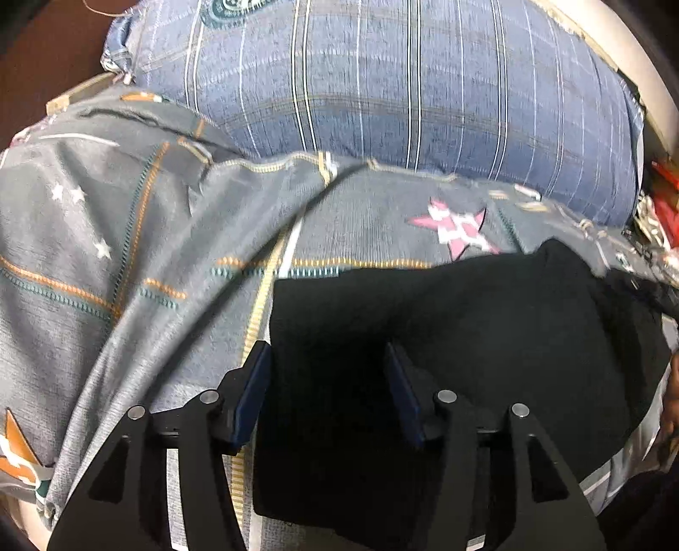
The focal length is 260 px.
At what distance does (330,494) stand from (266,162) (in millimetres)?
337

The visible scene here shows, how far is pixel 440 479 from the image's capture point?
0.139 ft

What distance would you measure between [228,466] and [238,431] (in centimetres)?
7.0

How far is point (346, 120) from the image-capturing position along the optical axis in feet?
0.995

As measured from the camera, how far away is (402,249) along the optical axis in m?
0.205

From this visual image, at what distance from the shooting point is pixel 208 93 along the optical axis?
26.6 cm

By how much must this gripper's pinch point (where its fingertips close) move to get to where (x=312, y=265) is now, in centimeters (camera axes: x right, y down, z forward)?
(-1.0, -4.3, 5.9)

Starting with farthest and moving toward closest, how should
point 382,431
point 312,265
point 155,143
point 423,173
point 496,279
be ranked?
point 423,173 > point 155,143 > point 312,265 > point 496,279 > point 382,431

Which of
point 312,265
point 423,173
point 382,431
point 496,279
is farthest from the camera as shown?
point 423,173

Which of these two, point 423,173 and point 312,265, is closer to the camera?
point 312,265

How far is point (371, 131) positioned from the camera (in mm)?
314

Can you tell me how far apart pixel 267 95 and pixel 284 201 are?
192mm

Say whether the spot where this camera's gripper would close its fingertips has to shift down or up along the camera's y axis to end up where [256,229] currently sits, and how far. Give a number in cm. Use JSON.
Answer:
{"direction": "up", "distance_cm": 7.0}

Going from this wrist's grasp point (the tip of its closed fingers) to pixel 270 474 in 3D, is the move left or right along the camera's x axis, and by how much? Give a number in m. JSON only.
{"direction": "left", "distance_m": 0.026}

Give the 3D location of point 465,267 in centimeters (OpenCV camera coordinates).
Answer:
(9.1, -0.7, 15.6)

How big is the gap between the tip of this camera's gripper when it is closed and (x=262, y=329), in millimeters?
46

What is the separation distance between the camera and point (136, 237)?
0.180 metres

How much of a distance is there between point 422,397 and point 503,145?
0.422 metres

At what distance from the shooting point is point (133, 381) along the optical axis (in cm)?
10.6

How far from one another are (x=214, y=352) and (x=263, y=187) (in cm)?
17.7

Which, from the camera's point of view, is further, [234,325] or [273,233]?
[273,233]

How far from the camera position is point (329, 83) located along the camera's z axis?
0.889ft

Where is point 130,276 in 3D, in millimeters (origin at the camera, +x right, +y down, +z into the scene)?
(-157, -1, 166)

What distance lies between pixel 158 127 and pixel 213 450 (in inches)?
13.28

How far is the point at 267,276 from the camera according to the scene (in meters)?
0.183

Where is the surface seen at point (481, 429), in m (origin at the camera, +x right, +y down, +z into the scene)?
(0.047, 0.046, 0.059)
